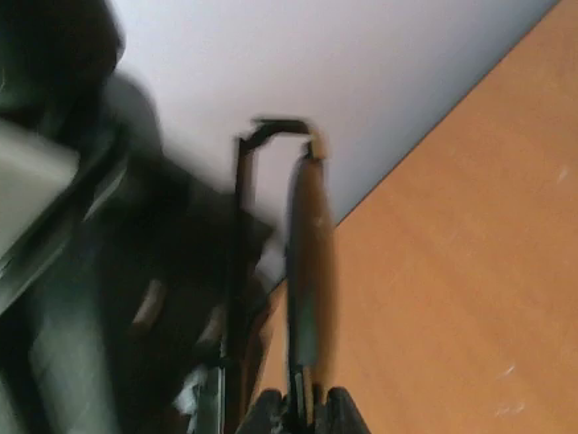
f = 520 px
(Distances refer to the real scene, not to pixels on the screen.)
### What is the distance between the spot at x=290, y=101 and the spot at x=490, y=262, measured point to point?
35.2 centimeters

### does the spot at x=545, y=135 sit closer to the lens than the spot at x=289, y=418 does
no

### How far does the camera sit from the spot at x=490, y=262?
45.7 centimeters

